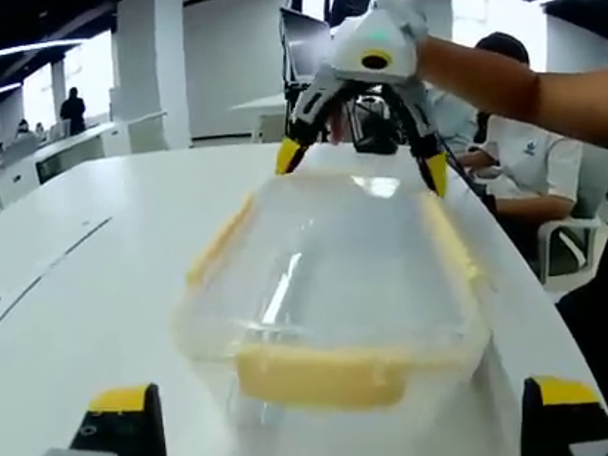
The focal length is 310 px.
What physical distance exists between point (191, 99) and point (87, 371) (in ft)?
17.245

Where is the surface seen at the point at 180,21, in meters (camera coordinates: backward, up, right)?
(-3.503, 2.955, -1.855)

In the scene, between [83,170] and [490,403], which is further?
[83,170]

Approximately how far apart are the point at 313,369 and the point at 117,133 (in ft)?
10.204

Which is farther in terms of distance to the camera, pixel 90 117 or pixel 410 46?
pixel 90 117

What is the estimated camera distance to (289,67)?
2.524 ft

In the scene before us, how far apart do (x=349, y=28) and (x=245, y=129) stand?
480.9cm

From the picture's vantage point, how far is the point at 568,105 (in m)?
0.275

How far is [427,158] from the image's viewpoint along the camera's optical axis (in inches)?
10.72

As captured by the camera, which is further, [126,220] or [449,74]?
[126,220]

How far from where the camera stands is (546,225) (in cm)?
65.8

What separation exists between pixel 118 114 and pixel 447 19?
4970 millimetres

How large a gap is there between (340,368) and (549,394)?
72 millimetres

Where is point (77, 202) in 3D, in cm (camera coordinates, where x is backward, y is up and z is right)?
(-51.7, 5.7, -47.1)

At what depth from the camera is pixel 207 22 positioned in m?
4.028

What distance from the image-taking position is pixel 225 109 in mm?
4627

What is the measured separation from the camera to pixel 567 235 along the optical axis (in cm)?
84.3

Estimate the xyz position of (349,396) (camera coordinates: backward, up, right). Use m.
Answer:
(-0.094, -0.057, 0.014)

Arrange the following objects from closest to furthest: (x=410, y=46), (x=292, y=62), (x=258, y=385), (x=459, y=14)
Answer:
(x=258, y=385) < (x=410, y=46) < (x=292, y=62) < (x=459, y=14)

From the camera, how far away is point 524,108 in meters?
0.330

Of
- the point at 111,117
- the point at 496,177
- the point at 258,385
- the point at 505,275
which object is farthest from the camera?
the point at 111,117

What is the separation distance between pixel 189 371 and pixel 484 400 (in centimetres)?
19.0

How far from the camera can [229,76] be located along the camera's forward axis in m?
4.374
